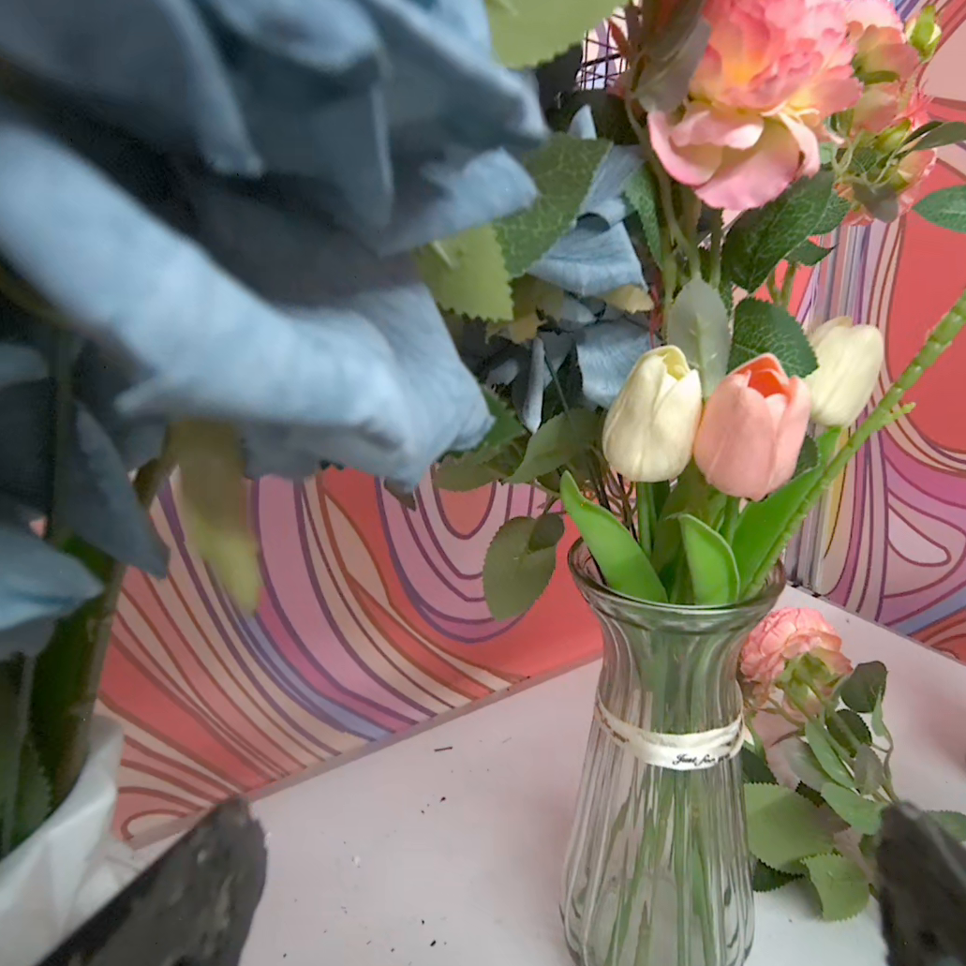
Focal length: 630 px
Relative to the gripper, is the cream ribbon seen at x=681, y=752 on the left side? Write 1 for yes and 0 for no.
0

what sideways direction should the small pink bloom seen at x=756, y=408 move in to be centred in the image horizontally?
left

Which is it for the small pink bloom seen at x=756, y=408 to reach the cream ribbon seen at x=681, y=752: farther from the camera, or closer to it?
farther

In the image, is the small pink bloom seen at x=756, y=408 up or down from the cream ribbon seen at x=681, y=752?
up

